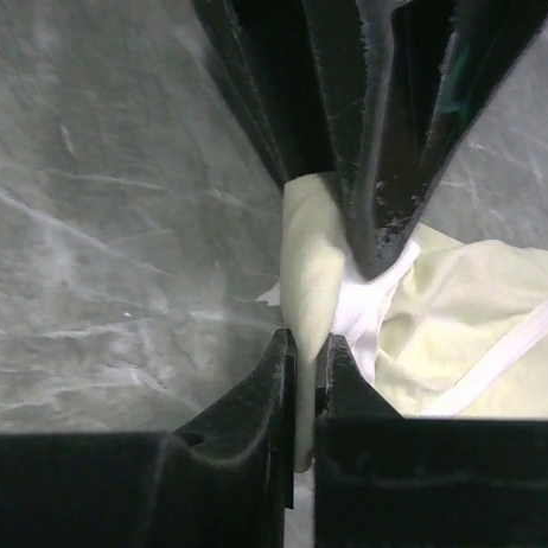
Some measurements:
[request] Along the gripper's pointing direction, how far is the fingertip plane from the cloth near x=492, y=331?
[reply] About 3.2 cm.
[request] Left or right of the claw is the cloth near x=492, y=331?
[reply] Right.
